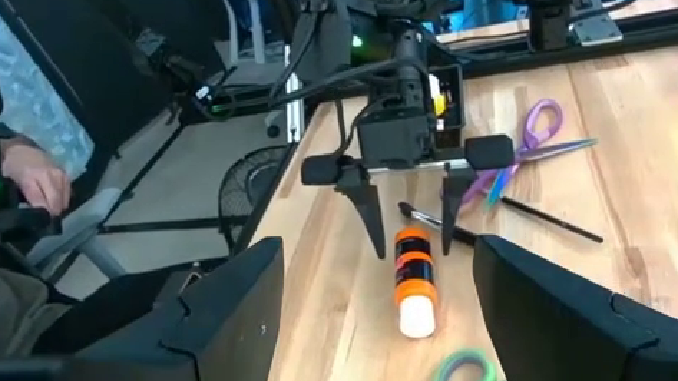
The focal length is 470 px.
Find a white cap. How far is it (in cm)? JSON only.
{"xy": [416, 307], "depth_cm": 36.6}
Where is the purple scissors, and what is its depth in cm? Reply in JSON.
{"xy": [493, 182], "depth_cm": 48.3}
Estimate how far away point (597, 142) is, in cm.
49.5
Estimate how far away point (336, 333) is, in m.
0.402
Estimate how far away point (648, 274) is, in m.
0.359
